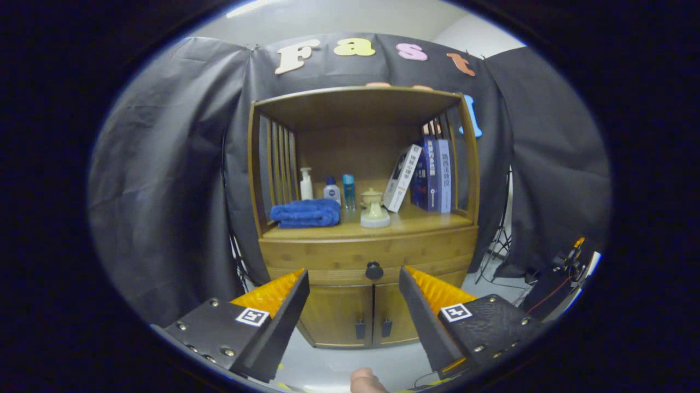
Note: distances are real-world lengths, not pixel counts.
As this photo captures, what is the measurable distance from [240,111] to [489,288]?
6.423ft

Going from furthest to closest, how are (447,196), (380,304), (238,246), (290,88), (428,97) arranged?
(238,246) > (290,88) > (447,196) > (380,304) > (428,97)

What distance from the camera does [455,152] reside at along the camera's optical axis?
45.2 centimetres

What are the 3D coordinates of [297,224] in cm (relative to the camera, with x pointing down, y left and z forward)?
(6.2, 14.5, 44.5)

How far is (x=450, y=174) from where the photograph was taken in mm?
490

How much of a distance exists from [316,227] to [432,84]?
97.8 centimetres

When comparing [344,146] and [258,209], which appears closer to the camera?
[258,209]

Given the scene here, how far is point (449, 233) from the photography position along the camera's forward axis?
14.77 inches

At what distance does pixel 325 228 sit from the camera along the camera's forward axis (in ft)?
1.458

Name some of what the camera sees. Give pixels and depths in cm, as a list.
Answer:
- folded blue towel (306, 213): 44.2 cm
- pale lidded jar (374, 210): 44.4 cm
- countertop (432, 221): 44.0 cm
- dark round knob (374, 270): 36.6 cm

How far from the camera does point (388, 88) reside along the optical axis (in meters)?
0.335

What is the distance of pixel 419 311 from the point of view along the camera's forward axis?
8.8cm

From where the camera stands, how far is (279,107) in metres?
0.387

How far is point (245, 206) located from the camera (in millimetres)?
718

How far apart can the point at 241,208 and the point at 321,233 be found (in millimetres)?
537

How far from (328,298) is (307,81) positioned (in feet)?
3.387

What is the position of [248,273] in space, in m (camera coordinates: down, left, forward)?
(0.470, 0.620, 0.846)

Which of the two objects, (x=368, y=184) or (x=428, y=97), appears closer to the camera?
(x=428, y=97)
